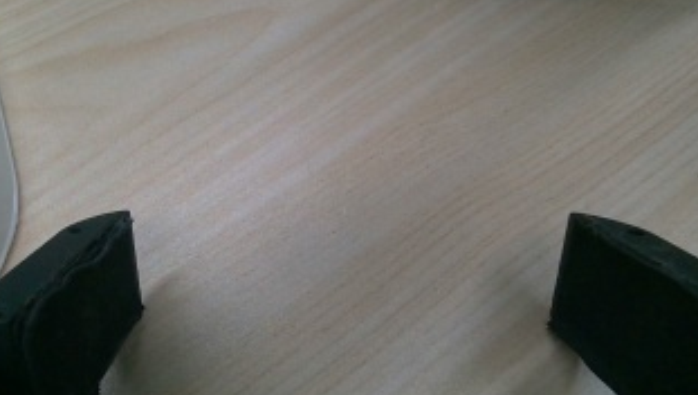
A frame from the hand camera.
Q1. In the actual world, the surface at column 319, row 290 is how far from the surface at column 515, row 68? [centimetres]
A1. Estimated: 8.5 centimeters.

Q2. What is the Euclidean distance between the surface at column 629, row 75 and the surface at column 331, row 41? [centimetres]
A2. Roughly 8.4 centimeters in a straight line.

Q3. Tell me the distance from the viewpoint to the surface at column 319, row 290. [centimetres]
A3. About 10.7 centimeters from the camera.

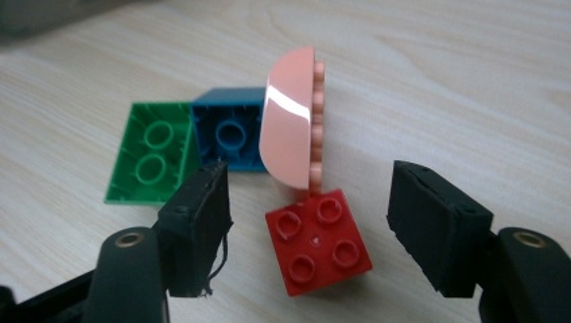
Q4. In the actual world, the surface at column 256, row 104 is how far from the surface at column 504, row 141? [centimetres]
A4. Estimated: 11.5 centimeters.

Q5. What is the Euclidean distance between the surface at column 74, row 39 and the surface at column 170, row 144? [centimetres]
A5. Roughly 13.2 centimeters in a straight line.

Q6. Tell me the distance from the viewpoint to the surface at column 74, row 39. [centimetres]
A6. About 19.2 centimeters from the camera.

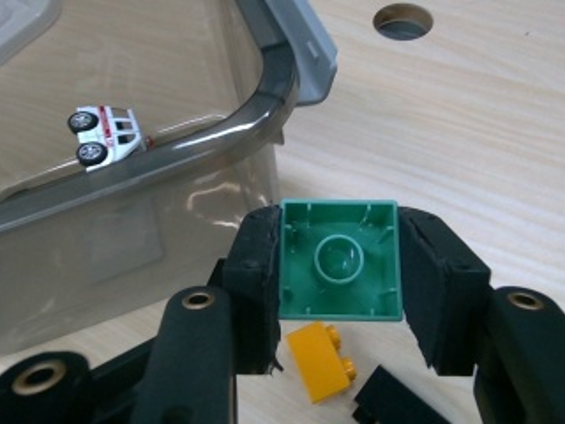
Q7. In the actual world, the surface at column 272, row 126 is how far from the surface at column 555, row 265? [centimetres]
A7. Estimated: 18.8 centimeters.

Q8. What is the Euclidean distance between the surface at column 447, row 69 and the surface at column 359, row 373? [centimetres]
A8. Roughly 23.0 centimeters in a straight line.

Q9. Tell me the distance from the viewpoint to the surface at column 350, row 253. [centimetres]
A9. About 9.7 centimeters from the camera.

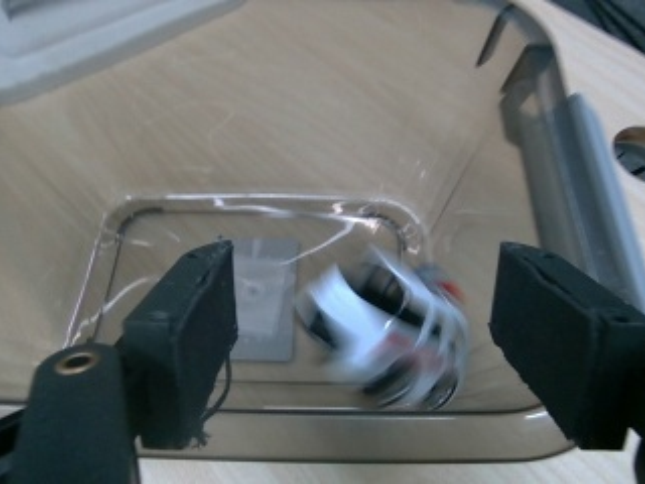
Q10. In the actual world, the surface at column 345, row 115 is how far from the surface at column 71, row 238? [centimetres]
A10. Estimated: 19.3 centimeters.

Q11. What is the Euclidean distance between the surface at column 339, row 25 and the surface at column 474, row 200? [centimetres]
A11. Roughly 22.3 centimeters in a straight line.

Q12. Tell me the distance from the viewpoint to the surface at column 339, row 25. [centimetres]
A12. About 34.9 centimeters from the camera.

